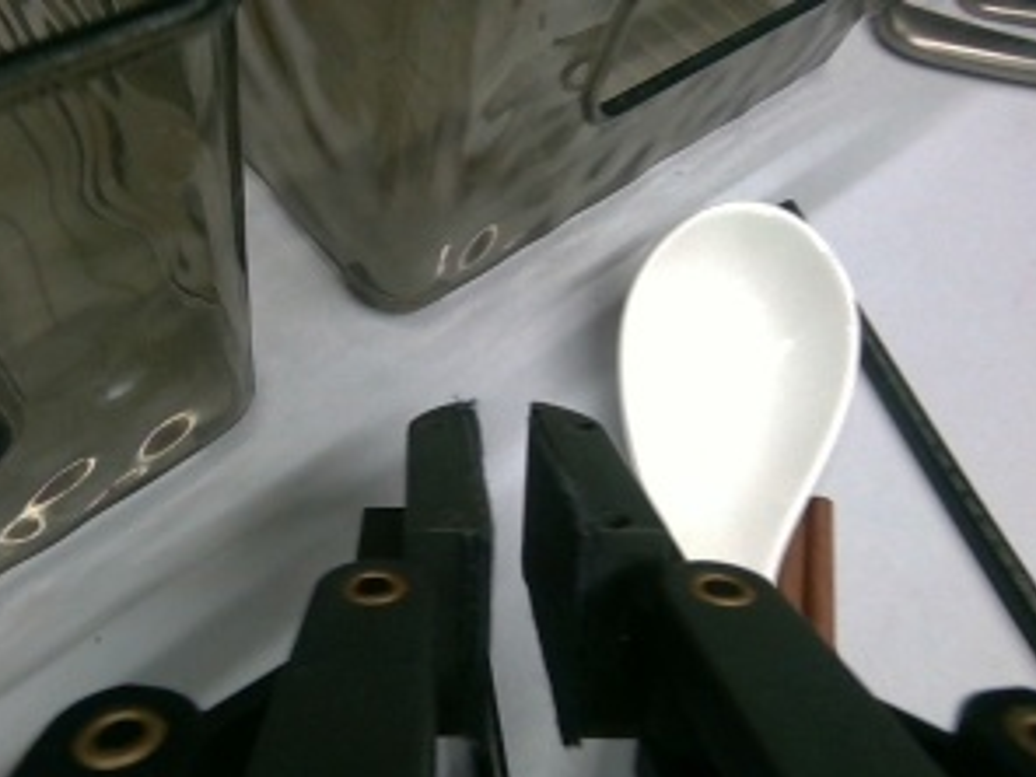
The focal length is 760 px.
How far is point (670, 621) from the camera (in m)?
0.066
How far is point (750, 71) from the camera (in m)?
0.158
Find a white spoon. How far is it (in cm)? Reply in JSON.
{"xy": [743, 376], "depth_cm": 13.0}
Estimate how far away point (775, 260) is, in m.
0.134
